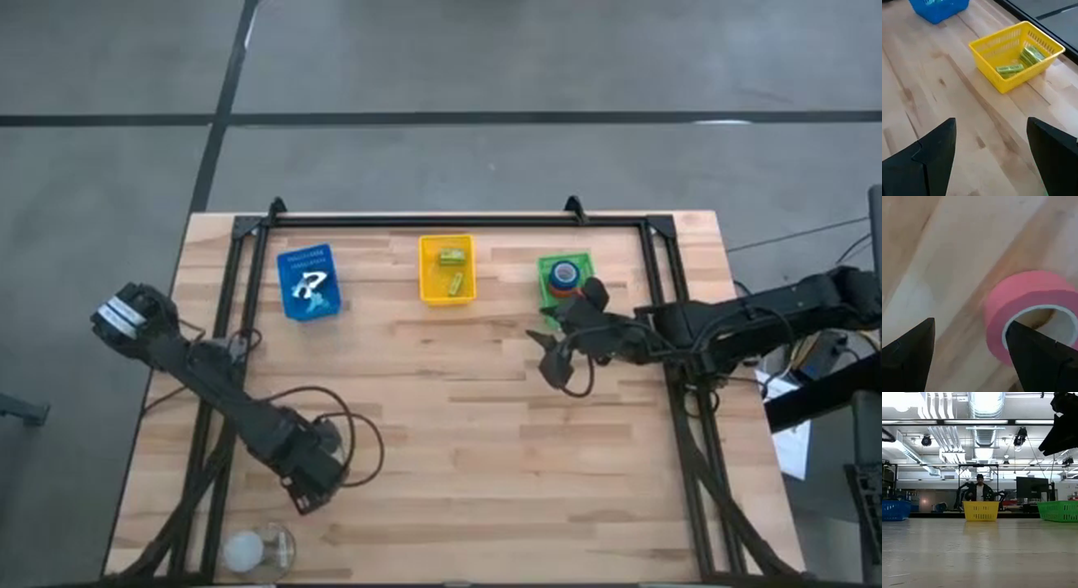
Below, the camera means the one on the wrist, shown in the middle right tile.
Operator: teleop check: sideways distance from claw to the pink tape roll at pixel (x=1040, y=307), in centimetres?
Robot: 3.3 to the right
